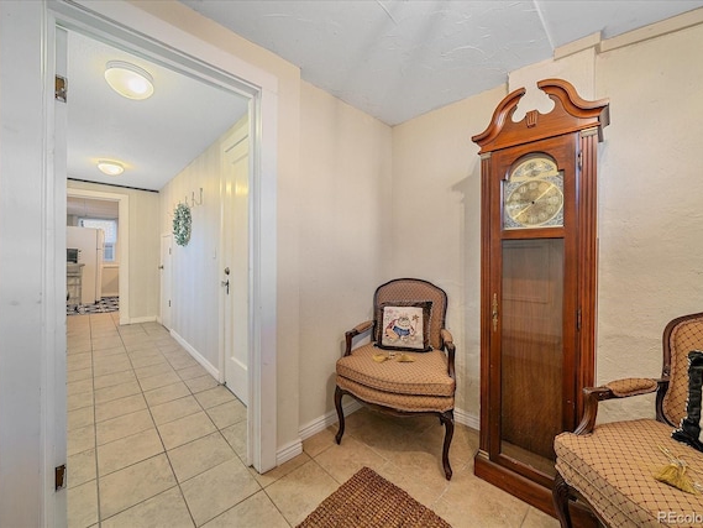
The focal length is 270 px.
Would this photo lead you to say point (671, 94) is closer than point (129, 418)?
Yes

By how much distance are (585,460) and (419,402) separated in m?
0.70

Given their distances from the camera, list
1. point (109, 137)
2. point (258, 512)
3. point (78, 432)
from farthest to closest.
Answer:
point (109, 137)
point (78, 432)
point (258, 512)

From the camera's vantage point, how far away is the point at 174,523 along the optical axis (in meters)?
1.19

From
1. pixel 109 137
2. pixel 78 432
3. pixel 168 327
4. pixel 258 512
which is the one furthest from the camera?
pixel 168 327

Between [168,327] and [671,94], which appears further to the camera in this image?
[168,327]

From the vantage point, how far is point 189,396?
7.63 ft

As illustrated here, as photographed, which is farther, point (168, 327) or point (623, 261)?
point (168, 327)

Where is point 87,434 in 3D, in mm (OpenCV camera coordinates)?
(-1834, 1179, 1768)

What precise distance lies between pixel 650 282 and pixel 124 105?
372cm

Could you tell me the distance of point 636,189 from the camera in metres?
1.43

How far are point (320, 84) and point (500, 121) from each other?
1180mm

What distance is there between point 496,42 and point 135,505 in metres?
3.05

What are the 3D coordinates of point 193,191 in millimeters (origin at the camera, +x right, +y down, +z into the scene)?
(-2063, -946, 3369)

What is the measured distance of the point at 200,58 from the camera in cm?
125

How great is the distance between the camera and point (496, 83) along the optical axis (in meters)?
1.83

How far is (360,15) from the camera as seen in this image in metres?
1.29

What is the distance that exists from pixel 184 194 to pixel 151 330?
2329mm

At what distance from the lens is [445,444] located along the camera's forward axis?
150 centimetres

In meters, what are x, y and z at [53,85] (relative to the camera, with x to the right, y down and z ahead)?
(-1.12, -0.67, 0.95)

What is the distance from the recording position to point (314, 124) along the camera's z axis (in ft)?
6.06

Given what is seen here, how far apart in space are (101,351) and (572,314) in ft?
15.4

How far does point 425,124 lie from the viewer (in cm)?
223
